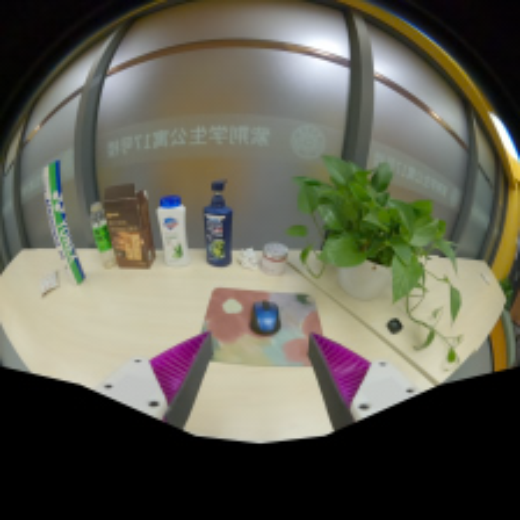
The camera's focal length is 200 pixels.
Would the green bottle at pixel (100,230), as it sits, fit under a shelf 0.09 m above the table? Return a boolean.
false

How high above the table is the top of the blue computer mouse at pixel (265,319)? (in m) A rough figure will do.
0.04 m

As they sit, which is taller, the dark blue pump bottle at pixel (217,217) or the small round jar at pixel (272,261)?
the dark blue pump bottle

